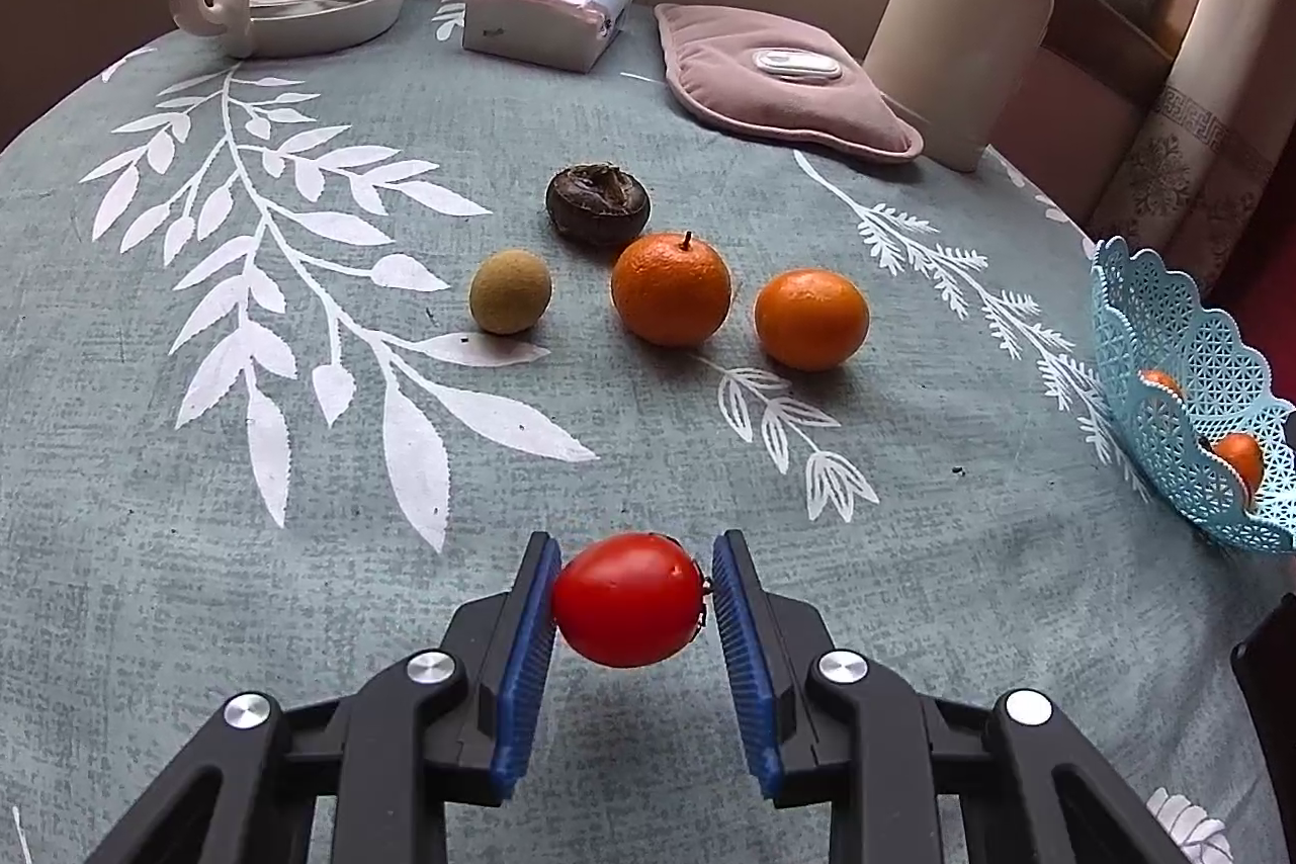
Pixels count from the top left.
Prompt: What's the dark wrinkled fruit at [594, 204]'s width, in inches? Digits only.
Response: 1.6

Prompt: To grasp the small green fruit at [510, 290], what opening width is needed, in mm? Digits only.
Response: 26

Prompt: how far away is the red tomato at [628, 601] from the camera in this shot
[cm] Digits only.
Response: 10.4

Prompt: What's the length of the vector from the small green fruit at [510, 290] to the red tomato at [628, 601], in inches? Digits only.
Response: 4.5

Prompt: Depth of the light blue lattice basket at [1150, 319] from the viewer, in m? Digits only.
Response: 0.296

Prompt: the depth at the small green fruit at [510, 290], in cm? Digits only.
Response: 19.0

